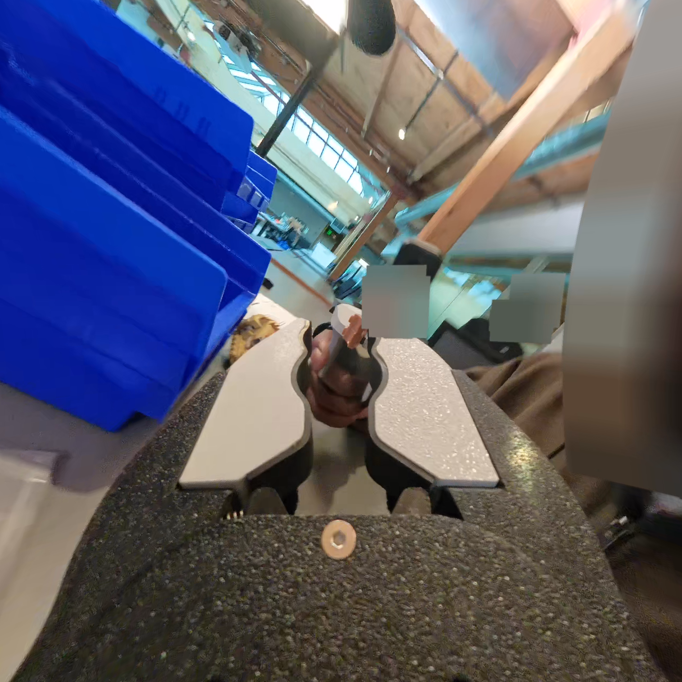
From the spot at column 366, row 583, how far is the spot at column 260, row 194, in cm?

47.3

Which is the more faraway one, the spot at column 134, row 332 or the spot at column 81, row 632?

spot at column 134, row 332

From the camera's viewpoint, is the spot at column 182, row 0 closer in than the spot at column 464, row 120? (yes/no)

no

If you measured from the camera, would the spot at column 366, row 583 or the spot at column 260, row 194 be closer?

spot at column 366, row 583

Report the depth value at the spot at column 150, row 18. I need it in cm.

496.2

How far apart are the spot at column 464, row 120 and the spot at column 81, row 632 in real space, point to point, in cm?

493.0

